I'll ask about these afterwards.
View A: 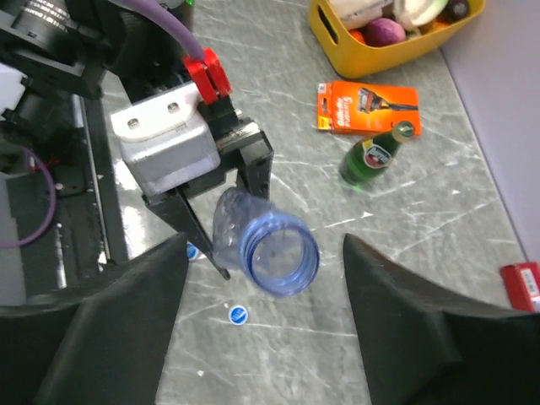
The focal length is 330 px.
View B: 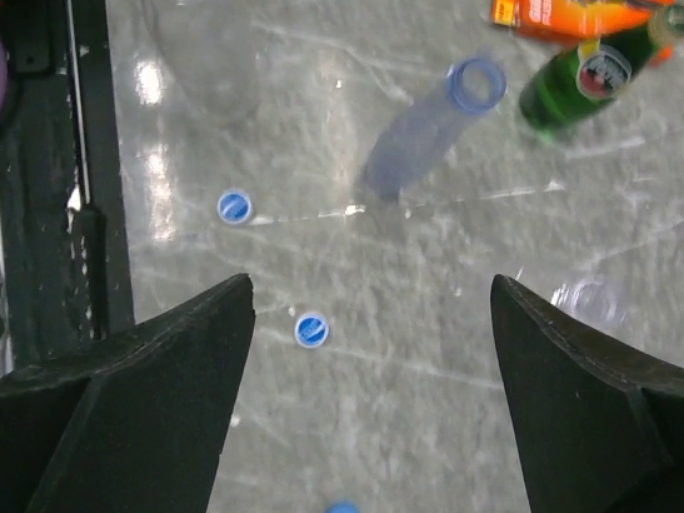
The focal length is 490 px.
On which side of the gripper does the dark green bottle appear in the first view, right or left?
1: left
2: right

2

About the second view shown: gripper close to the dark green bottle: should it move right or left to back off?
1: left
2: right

1

